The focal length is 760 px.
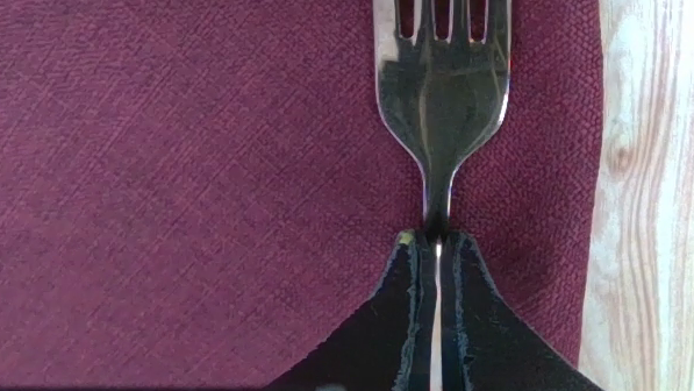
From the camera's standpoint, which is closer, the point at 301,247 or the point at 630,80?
the point at 630,80

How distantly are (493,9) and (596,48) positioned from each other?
1.9cm

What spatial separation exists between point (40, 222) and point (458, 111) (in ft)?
0.32

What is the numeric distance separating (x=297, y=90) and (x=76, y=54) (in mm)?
42

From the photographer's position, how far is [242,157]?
0.497 feet

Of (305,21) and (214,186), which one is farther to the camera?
(214,186)

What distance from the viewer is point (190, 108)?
0.15 metres

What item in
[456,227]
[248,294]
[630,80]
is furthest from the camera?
[248,294]

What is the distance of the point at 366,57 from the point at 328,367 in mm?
66

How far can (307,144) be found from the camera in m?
0.15

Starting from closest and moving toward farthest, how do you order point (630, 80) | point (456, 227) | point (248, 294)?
point (630, 80) < point (456, 227) < point (248, 294)

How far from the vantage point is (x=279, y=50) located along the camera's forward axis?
138 millimetres

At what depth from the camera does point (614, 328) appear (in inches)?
6.11

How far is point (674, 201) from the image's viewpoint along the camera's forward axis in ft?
0.45

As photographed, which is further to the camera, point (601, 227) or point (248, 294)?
point (248, 294)

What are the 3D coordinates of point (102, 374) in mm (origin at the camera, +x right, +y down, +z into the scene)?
(-58, 43, 192)

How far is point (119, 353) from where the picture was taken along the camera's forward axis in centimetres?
18.7

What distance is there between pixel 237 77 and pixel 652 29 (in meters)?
0.07

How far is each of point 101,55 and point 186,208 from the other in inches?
1.37

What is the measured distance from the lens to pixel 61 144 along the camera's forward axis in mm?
159

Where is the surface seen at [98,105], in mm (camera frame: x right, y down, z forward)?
(-48, -18, 153)

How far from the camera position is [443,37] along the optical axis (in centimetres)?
12.7

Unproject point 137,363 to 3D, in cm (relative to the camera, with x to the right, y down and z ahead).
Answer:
(-4.9, 3.9, 18.8)
